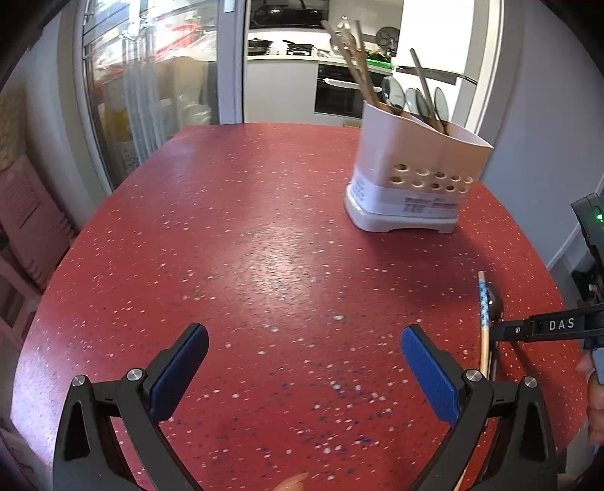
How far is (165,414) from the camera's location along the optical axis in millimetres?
58

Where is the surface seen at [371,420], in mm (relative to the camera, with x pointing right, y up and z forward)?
(47, -114, 130)

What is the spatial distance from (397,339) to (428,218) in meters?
0.157

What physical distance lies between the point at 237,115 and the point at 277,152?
0.916 ft

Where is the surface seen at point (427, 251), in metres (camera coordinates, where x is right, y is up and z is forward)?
(0.144, 0.008, 0.248)

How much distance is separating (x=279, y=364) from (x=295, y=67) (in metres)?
2.054

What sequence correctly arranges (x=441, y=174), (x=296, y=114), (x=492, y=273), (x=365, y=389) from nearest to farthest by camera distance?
(x=365, y=389) < (x=441, y=174) < (x=492, y=273) < (x=296, y=114)

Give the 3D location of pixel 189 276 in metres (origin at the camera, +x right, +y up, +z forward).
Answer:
(-0.109, -0.017, 0.201)

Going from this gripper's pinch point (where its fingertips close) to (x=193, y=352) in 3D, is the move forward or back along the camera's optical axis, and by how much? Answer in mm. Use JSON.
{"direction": "back", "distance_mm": 41}

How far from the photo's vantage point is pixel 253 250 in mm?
228

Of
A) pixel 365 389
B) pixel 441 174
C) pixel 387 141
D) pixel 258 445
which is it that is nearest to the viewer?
pixel 258 445

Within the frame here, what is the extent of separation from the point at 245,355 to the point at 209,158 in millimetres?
353

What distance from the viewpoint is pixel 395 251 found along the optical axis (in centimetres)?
24.3

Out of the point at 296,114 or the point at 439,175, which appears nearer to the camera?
the point at 439,175

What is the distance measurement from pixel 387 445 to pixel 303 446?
59 mm

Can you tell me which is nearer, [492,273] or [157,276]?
[157,276]

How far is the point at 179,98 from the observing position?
1.804 ft

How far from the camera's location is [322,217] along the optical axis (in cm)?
27.1

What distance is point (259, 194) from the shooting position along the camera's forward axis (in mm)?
295

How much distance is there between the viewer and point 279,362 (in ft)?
0.519

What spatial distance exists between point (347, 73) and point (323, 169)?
5.738 feet

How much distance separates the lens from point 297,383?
0.148 m

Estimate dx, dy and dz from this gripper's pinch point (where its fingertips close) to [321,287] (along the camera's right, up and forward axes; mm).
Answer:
(15, 9, 75)

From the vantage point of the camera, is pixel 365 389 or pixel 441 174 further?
pixel 441 174

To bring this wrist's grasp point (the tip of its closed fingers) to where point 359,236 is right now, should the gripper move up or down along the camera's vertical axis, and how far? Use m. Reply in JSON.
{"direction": "up", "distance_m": 0.059}

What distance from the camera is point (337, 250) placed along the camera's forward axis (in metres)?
0.236

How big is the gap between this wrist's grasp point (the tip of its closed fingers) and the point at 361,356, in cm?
6.9
